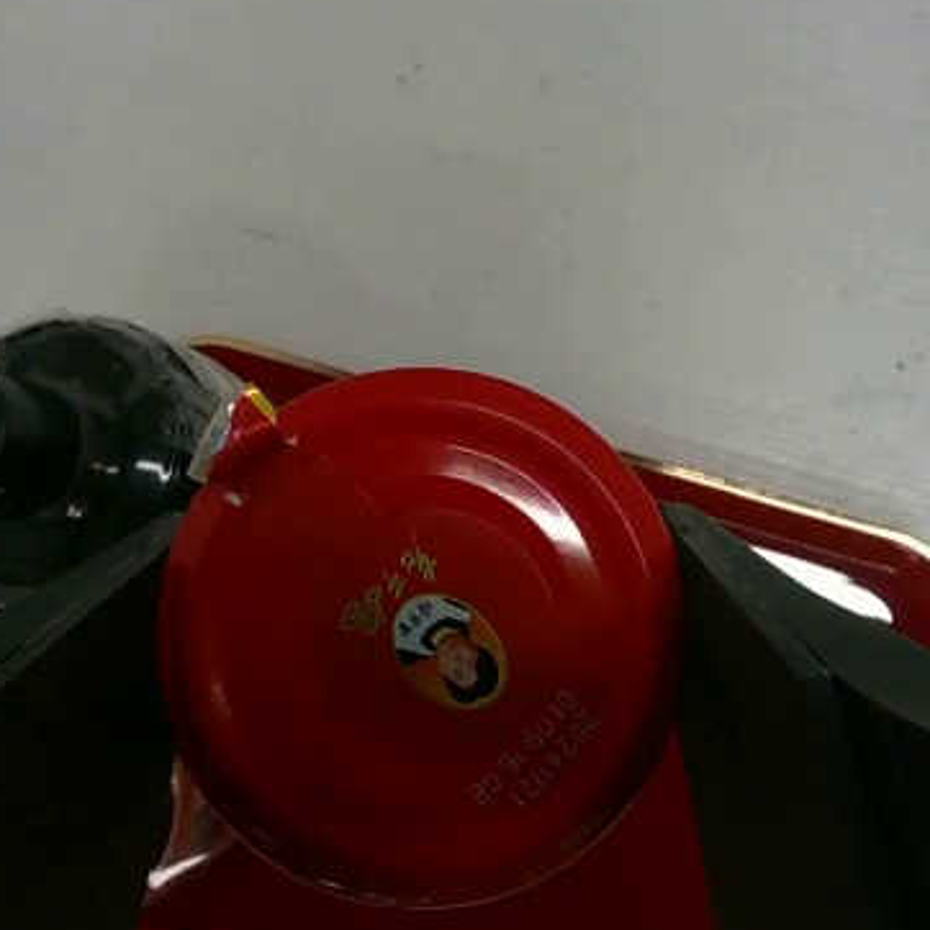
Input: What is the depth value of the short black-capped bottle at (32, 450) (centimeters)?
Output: 15.9 centimeters
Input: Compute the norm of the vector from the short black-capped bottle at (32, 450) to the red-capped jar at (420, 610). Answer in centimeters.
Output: 7.6 centimeters
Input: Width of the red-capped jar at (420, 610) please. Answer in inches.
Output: 2.5 inches
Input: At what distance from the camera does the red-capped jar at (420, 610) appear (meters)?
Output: 0.119 meters
